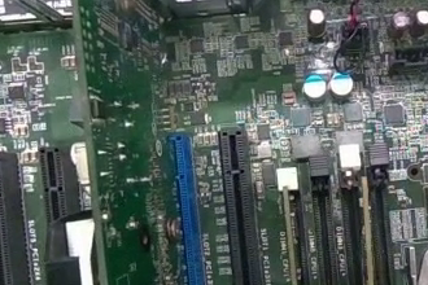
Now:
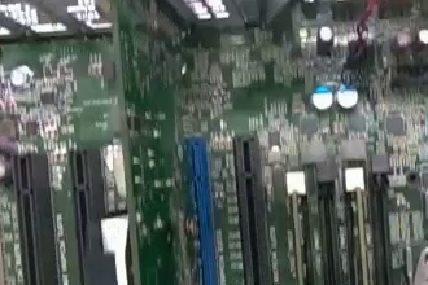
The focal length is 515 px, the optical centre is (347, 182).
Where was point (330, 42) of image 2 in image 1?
[321, 25]
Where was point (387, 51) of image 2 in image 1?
[383, 35]
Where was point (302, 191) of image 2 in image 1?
[295, 187]
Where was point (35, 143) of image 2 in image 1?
[4, 142]
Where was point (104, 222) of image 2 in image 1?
[69, 223]
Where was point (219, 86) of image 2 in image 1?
[203, 76]
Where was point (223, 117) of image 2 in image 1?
[208, 109]
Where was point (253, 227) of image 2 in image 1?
[242, 227]
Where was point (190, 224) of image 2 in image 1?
[171, 226]
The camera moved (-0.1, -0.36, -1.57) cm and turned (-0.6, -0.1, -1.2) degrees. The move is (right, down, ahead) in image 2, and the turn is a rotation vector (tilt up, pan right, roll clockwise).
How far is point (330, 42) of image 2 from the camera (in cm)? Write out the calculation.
In image 1: (321, 25)
Lens distortion: small
Without the rotation = (321, 25) rotated by (0.6, 0.1, 1.2) degrees = (325, 19)
Disparity in y = 19 - 42 = -23 px
Pixels from centre = 19 - 182 = -163 px
Depth = (focal length * move down - pixels from centre * move ahead) / disparity = (515 * (-0.36) - (-163) * (-1.57)) / (-23) = (-185.4 - 255.91) / (-23) = -441.31 / (-23) = 19.2 cm
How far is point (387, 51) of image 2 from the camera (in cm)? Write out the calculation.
In image 1: (383, 35)
Lens distortion: small
Without the rotation = (383, 35) rotated by (0.6, 0.1, 1.2) degrees = (387, 30)
Disparity in y = 30 - 51 = -21 px
Pixels from centre = 30 - 182 = -152 px
Depth = (focal length * move down - pixels from centre * move ahead) / disparity = (515 * (-0.36) - (-152) * (-1.57)) / (-21) = (-185.4 - 238.64) / (-21) = -424.04 / (-21) = 20.2 cm
